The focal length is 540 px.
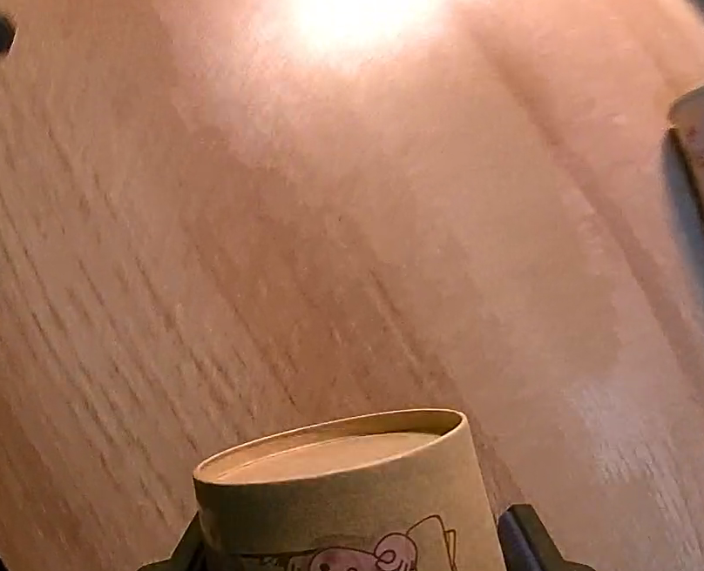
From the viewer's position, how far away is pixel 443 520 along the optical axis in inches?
2.97

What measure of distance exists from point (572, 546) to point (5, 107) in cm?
24.7

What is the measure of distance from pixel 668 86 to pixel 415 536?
0.27 meters

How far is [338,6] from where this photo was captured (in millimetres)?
191

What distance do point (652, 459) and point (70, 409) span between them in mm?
200

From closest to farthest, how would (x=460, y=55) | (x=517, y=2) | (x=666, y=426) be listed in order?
(x=666, y=426) < (x=460, y=55) < (x=517, y=2)

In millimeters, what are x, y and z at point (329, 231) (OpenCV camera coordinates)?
(-7, -17, 164)

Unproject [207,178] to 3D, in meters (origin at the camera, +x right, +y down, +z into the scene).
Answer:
(-0.044, -0.034, 0.160)

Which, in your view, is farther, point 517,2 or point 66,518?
point 517,2

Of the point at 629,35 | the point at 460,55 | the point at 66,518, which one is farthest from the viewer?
the point at 629,35

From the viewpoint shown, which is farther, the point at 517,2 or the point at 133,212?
the point at 517,2

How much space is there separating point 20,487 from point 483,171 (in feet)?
0.59

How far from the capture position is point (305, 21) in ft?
0.61

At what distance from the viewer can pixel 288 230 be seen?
16.2 centimetres

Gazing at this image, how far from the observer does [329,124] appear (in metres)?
0.17

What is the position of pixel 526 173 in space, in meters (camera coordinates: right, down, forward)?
(0.064, -0.043, 0.191)

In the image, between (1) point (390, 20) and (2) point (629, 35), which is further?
(2) point (629, 35)

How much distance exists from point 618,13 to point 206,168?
23.7 centimetres

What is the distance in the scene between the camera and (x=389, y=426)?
0.361 ft

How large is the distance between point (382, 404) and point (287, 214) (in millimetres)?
64

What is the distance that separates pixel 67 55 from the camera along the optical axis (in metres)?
0.16

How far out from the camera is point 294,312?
0.509 feet

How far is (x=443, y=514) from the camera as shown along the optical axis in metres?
0.08
